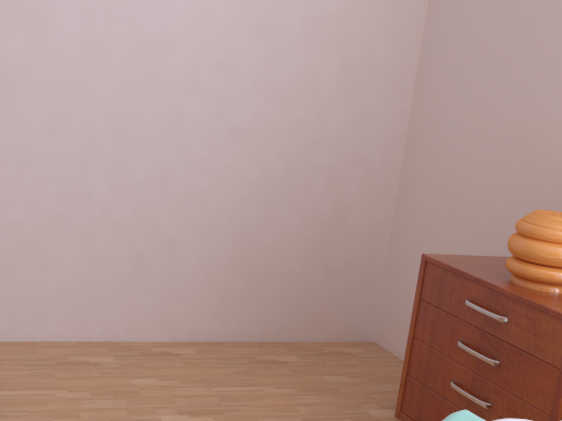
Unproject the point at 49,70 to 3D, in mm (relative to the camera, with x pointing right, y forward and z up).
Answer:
(-885, 3718, 536)

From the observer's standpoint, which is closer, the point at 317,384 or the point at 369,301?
the point at 317,384

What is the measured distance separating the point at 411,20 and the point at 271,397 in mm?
1770

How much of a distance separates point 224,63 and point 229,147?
340 mm

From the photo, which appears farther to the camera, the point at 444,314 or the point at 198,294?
the point at 198,294

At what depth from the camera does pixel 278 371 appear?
3.94m

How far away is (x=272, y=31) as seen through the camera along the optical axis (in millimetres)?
4060

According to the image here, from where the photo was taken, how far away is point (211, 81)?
400cm

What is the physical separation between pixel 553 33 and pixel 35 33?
1.89 metres

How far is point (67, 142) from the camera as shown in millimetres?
3795

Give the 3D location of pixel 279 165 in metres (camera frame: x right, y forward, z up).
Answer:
(-0.01, 4.19, 0.19)

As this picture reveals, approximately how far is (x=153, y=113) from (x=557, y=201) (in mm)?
1574

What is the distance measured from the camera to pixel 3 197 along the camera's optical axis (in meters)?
3.73

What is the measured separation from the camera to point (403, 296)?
435 centimetres

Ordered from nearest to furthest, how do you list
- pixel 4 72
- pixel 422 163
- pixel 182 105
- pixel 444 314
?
pixel 444 314, pixel 4 72, pixel 182 105, pixel 422 163

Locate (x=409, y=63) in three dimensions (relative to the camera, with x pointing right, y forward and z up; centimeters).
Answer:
(55, 435, 63)

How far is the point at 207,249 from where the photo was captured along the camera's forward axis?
4126 mm

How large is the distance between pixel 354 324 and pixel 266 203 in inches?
29.4

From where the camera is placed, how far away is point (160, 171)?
13.0ft

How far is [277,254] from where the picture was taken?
427cm

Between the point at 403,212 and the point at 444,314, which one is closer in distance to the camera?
the point at 444,314

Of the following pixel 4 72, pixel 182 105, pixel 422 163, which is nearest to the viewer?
pixel 4 72

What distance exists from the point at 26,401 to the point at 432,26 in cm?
233
